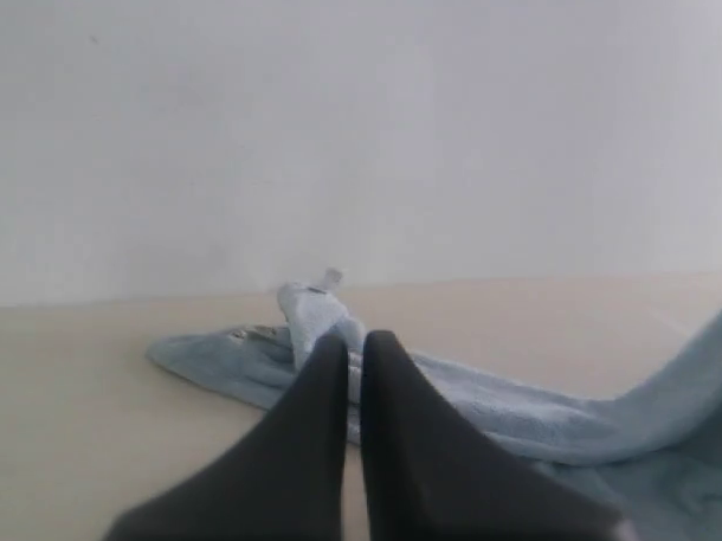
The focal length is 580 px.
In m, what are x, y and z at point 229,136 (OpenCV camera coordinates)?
(-0.148, -0.150, 0.649)

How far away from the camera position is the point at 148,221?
65.1 cm

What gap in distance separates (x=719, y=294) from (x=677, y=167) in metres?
0.273

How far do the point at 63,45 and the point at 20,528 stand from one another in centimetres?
40.8

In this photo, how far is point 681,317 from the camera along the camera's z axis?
98.9 cm

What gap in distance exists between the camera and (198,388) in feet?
1.807

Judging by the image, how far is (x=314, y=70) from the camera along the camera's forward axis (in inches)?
25.96

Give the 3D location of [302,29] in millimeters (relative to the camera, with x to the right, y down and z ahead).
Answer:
(-64, -265, 632)

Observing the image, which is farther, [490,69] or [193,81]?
[490,69]

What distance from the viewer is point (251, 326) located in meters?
0.624

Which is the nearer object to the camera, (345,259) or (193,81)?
(193,81)

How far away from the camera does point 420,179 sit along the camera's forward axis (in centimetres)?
80.2

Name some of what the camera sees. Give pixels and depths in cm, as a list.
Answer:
- towel (500, 407): 58.2 cm

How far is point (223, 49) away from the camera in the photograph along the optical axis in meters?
0.603

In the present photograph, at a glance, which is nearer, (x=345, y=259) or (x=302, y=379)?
(x=302, y=379)

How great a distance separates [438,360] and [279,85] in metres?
0.363

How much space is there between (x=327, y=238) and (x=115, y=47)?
34.0 cm

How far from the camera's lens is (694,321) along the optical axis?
0.984 m
